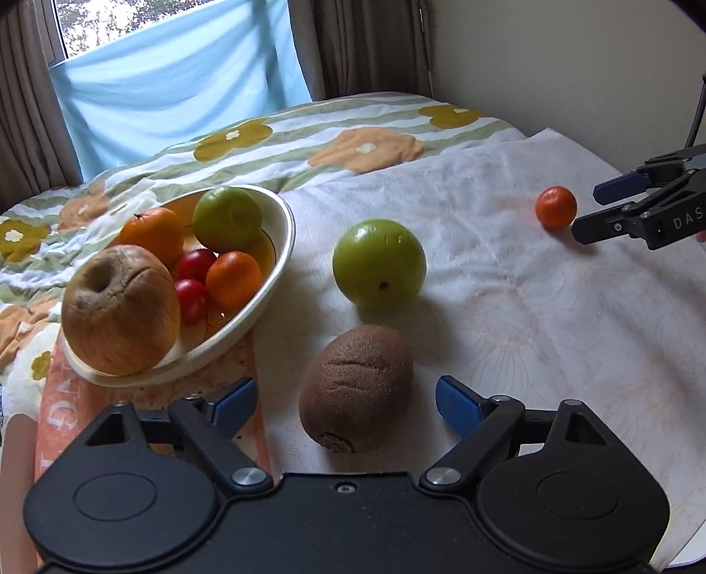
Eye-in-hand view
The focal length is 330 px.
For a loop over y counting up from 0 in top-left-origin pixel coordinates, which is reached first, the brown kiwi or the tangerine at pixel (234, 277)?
the tangerine
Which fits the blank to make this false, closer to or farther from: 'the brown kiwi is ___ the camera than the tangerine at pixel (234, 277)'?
farther from
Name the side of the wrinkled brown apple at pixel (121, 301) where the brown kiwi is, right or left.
right
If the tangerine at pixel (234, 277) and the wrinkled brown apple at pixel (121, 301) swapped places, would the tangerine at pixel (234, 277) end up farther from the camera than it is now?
no
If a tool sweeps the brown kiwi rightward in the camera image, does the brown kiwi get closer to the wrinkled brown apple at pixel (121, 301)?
no
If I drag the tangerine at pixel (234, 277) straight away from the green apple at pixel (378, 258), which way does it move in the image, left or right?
left
